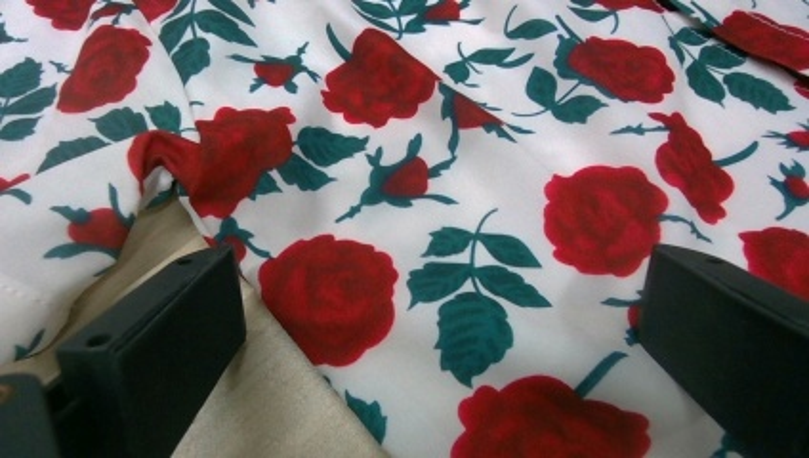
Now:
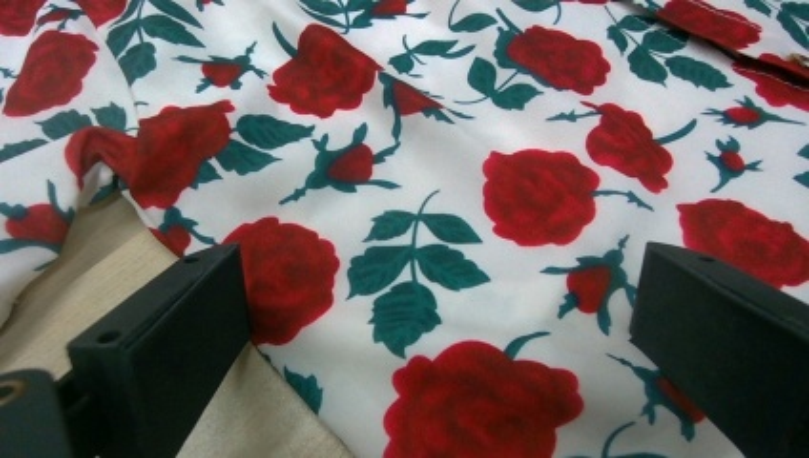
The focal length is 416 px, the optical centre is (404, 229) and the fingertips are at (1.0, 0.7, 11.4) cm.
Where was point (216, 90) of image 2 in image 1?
[269, 91]
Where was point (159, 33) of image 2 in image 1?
[213, 29]
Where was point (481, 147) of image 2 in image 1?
[543, 166]
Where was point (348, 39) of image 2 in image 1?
[403, 45]
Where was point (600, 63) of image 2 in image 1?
[665, 72]
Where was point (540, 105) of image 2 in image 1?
[604, 119]
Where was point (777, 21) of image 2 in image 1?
out of view
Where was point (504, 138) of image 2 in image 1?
[566, 155]
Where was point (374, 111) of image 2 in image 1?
[430, 121]
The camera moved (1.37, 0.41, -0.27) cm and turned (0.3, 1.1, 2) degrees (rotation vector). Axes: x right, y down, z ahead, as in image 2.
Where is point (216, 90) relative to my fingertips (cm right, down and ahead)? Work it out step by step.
Same point in image 1: (269, 91)
Lens distortion: small
With the camera's turn undone = (269, 91) rotated by (-0.3, -1.1, -2) degrees = (256, 97)
Disparity in x = 256 - 216 = 40 px
Pixels from centre = 256 - 404 = -148 px
Depth = (focal length * move right - pixels from centre * move ahead) / disparity = (416 * 1.37 - (-148) * (-0.27)) / 40 = (569.92 - 39.96) / 40 = 529.96 / 40 = 13.2 cm
Right of the camera = (x - centre x) * depth / focal length = (216 - 404) * 13.2 / 416 = -6.0 cm
Down from the camera = (y - centre y) * depth / focal length = (90 - 229) * 13.2 / 416 = -4.4 cm
Offset = (right, down, depth) - fingertips = (-6.0, -4.4, 13.2) - (1.0, 0.7, 11.4) = (-7.0, -5.1, 1.8) cm
Is that point where the fingertips would close? no
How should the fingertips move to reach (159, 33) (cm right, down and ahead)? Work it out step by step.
Same point in image 1: (213, 29)
Lens distortion: small
With the camera's turn undone = (213, 29) rotated by (-0.3, -1.1, -2) degrees = (197, 37)
Disparity in x = 197 - 159 = 38 px
Pixels from centre = 197 - 404 = -207 px
Depth = (focal length * move right - pixels from centre * move ahead) / disparity = (416 * 1.37 - (-207) * (-0.27)) / 38 = (569.92 - 55.89) / 38 = 514.03 / 38 = 13.5 cm
Right of the camera ~ -8.1 cm
Down from the camera ~ -6.4 cm
Offset = (right, down, depth) - fingertips = (-8.1, -6.4, 13.5) - (1.0, 0.7, 11.4) = (-9.1, -7.1, 2.1) cm
Is that point where the fingertips would close? no
